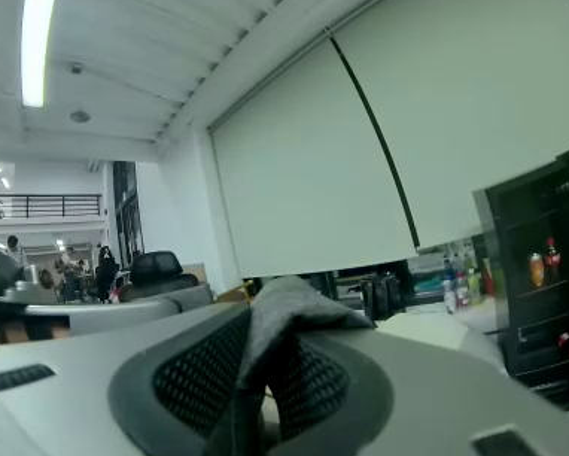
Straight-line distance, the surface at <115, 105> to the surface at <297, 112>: 2.03 m.
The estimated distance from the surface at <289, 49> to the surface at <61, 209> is 7.02 m.
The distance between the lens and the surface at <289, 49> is 1.54 m.
